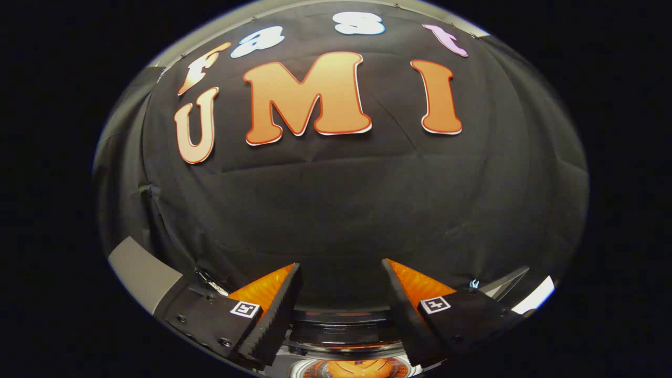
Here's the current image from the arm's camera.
<question>how far past point [454, 134] is point [207, 232], depth-wise
In centimetres, please. A rough figure will do. Reply in plain English.</question>
<answer>Something like 18 cm.</answer>
<question>Please compute the straight-line distance between the black cloth wall at [341, 210] and point [388, 123]. In centimetres, please. A rough figure will do. Reply in plain English.</question>
<answer>Around 32 cm, point to point.</answer>
<question>Point [365, 295] is how far from the camera? In centimetres, please. A rough figure will do. Reply in plain English.</question>
<answer>Maybe 66 cm.</answer>
<question>From the camera, how far is the black cloth wall at [341, 210]? In centimetres, please. A rough figure will do. Reply in plain English.</question>
<answer>I'd say 51 cm.</answer>
